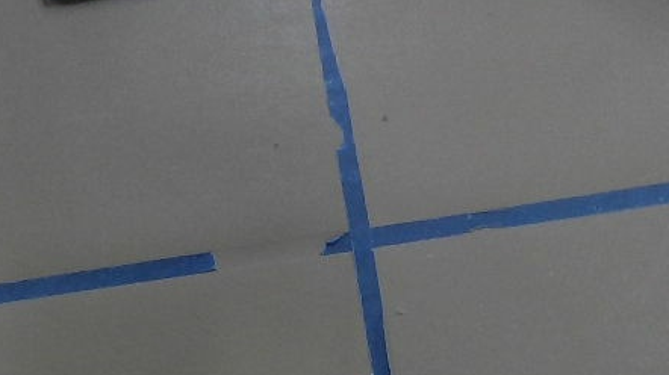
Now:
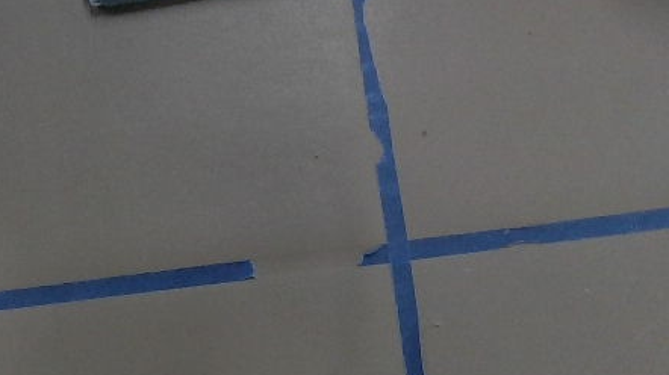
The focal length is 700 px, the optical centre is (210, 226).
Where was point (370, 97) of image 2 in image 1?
[329, 83]
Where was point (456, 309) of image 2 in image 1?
[420, 296]
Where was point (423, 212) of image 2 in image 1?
[385, 199]
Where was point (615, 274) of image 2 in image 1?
[579, 256]
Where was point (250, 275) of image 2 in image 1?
[212, 268]
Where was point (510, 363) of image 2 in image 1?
[476, 349]
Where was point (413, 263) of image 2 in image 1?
[376, 251]
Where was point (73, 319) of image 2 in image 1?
[33, 317]
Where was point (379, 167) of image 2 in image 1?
[339, 153]
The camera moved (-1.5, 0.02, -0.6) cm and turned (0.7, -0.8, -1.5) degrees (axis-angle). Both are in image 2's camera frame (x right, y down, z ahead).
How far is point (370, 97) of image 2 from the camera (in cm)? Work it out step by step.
Match in image 1: (329, 83)
Lens distortion: small
With the camera's turn undone = (329, 83) rotated by (-0.7, 0.8, 1.5) degrees = (342, 95)
Parallax in x = 342 - 370 = -28 px
Pixels from centre = 342 - 210 = 132 px
Depth = (focal length * move right - pixels from centre * move ahead) / parallax = (700 * (-1.5) - 132 * (-0.6)) / (-28) = (-1050 - (-79.2)) / (-28) = -970.8 / (-28) = 34.7 cm
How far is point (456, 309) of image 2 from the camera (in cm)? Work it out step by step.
Match in image 1: (420, 296)
Lens distortion: small
With the camera's turn undone = (420, 296) rotated by (-0.7, 0.8, 1.5) degrees = (429, 311)
Parallax in x = 429 - 456 = -27 px
Pixels from centre = 429 - 210 = 219 px
Depth = (focal length * move right - pixels from centre * move ahead) / parallax = (700 * (-1.5) - 219 * (-0.6)) / (-27) = (-1050 - (-131.4)) / (-27) = -918.6 / (-27) = 34.0 cm
